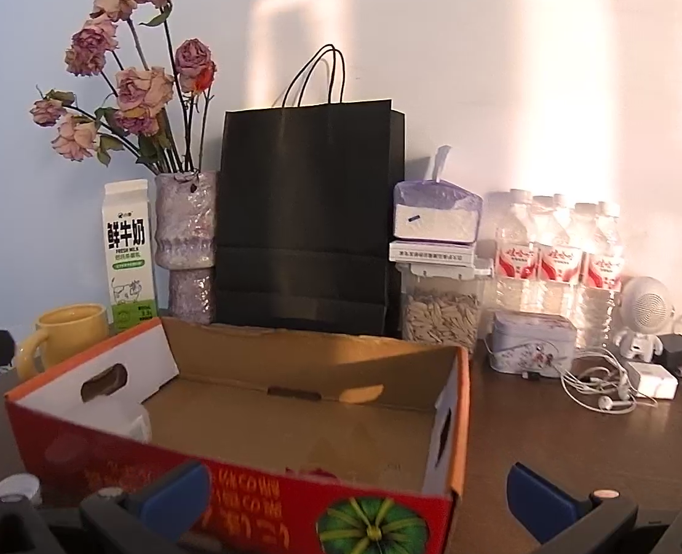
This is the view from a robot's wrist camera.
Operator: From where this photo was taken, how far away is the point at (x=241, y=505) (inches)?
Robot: 8.7 inches
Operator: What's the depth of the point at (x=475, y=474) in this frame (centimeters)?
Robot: 32.1 centimeters
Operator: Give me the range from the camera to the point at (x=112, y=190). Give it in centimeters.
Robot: 64.1 centimeters
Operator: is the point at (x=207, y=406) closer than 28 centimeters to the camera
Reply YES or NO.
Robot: NO
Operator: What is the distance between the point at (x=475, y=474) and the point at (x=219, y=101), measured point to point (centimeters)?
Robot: 69.8 centimeters
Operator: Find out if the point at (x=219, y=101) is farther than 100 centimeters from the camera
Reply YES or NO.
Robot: NO
